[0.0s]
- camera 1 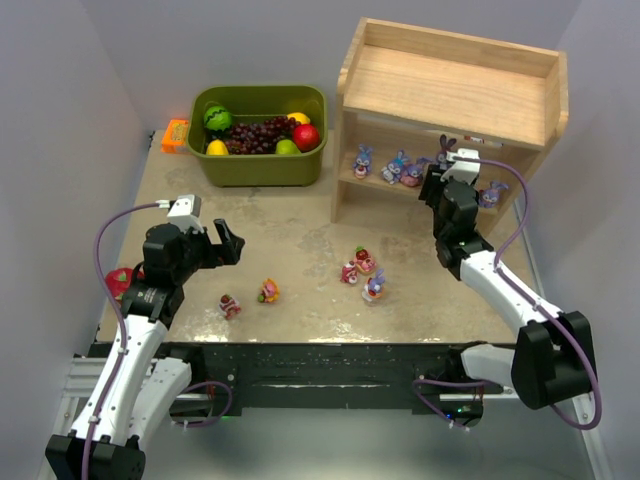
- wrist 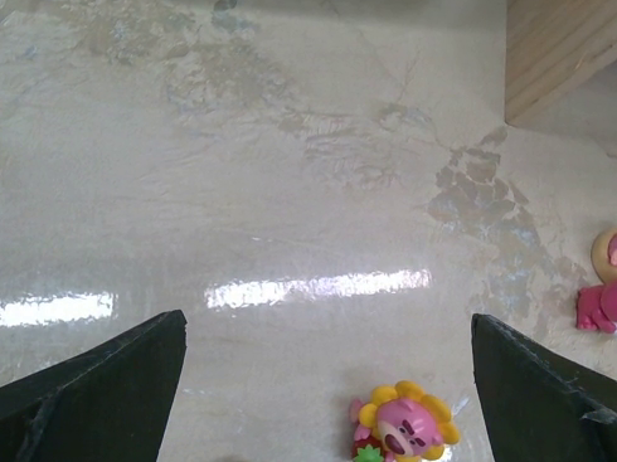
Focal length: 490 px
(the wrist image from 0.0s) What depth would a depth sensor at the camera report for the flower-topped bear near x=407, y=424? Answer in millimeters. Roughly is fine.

272 mm

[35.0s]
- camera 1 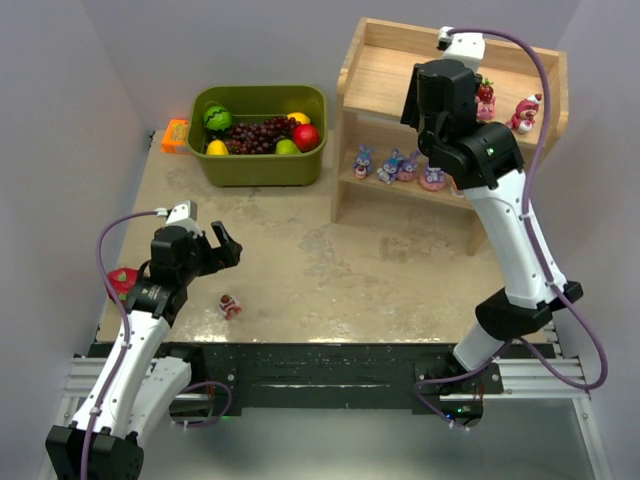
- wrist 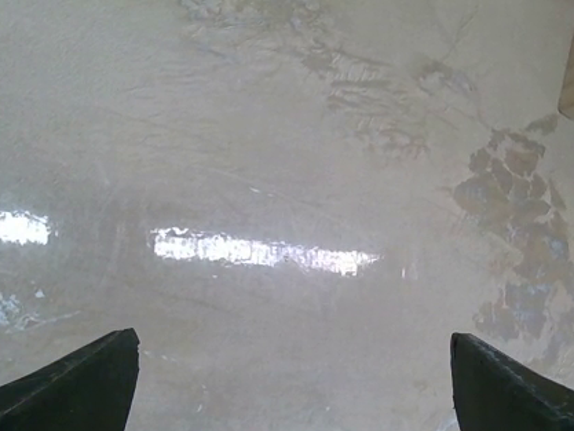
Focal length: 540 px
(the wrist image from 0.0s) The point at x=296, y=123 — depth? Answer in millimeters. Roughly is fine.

363 mm

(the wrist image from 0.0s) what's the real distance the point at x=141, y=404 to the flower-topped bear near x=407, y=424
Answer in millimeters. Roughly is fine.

193 mm

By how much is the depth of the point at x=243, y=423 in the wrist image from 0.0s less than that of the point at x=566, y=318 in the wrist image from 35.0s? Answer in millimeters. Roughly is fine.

61 mm

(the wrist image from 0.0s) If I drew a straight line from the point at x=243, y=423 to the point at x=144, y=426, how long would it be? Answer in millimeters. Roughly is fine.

194 mm

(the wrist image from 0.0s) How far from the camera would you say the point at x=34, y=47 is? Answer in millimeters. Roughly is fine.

329 mm

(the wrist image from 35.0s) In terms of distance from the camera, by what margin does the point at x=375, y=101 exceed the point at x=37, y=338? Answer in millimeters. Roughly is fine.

83 mm

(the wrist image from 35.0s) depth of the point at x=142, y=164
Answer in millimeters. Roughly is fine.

286 mm

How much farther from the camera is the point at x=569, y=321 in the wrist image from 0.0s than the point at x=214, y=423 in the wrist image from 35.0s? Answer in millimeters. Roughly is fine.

104 mm

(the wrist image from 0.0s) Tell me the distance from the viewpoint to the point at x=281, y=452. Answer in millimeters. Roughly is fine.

301 mm

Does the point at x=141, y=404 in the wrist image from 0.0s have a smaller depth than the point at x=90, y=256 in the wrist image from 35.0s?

yes

